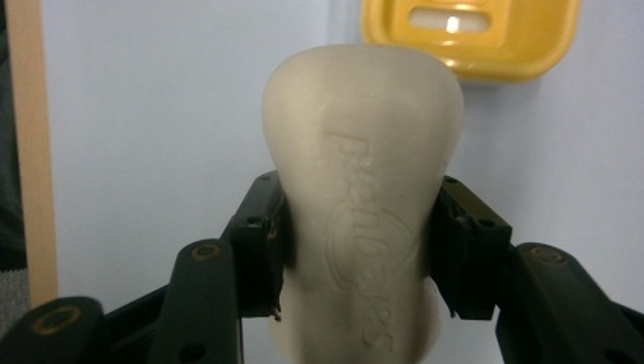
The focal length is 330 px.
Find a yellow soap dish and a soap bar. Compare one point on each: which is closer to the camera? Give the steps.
Yellow soap dish: at (500, 40), depth: about 16.6 cm
Soap bar: at (363, 102), depth: about 6.2 cm
Compare the depths: 6.2 < 16.6
Closer: soap bar
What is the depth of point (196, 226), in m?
0.190
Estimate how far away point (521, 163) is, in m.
0.192
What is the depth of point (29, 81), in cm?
17.7
